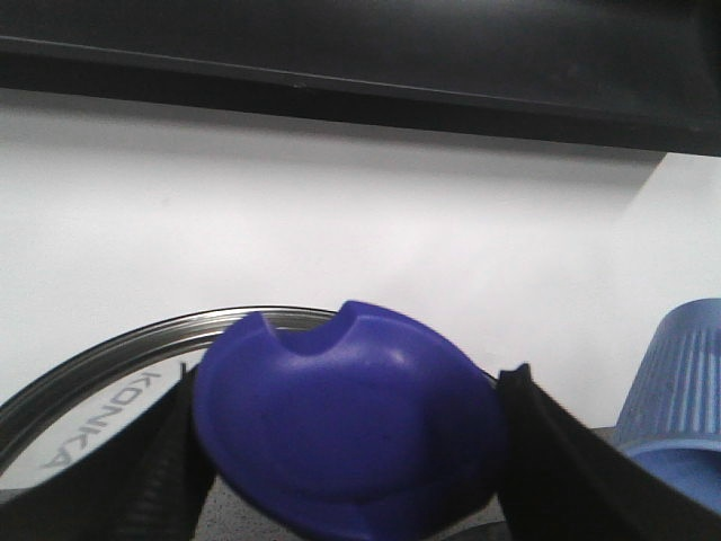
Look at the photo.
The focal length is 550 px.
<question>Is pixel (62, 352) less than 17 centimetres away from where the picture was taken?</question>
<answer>no</answer>
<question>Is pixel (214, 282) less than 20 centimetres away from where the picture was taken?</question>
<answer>no</answer>
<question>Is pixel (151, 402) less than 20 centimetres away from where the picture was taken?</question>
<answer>yes</answer>
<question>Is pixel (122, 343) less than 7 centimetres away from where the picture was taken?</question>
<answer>no</answer>
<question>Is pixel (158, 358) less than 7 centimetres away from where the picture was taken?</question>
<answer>no</answer>
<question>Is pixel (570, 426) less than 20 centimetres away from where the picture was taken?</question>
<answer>yes</answer>
